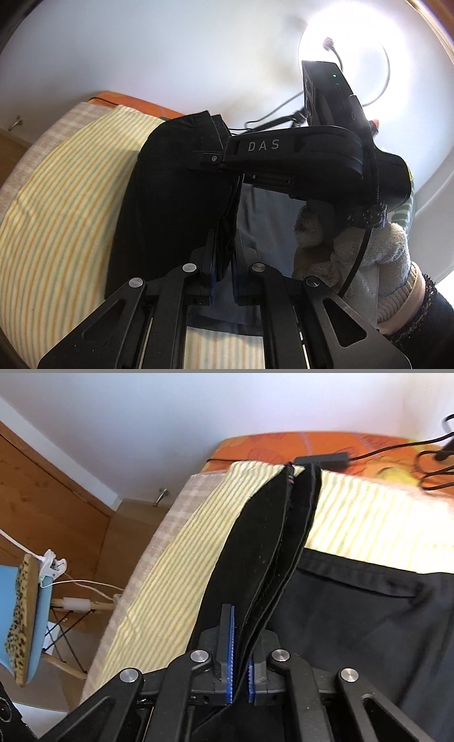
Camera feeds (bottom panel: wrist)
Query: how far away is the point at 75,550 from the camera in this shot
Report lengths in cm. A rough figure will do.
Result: 124 cm
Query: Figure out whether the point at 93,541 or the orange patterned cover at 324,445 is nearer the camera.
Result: the orange patterned cover at 324,445
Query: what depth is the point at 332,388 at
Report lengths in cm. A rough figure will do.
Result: 20 cm
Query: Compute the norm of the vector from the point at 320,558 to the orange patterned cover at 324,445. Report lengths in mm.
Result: 182 mm
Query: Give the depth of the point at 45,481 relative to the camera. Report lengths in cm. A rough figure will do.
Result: 98 cm
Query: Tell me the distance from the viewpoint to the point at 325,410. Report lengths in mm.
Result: 243 mm
